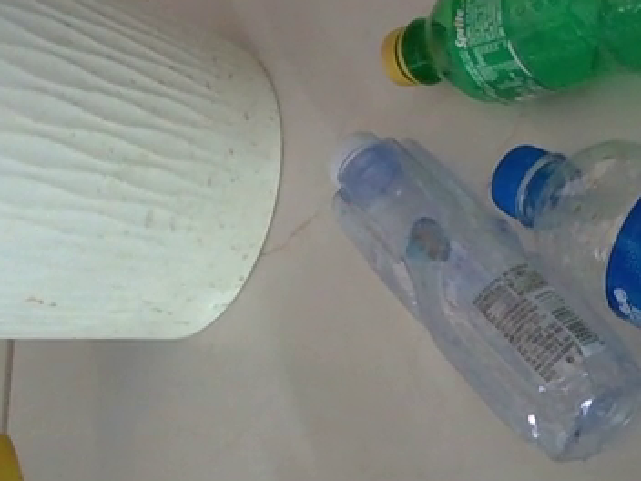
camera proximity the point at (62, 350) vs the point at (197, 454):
The point at (197, 454).
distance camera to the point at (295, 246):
43.5 centimetres.
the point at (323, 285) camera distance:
41.0 centimetres.
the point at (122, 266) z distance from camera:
40.4 centimetres.
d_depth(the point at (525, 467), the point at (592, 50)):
4.4 centimetres.
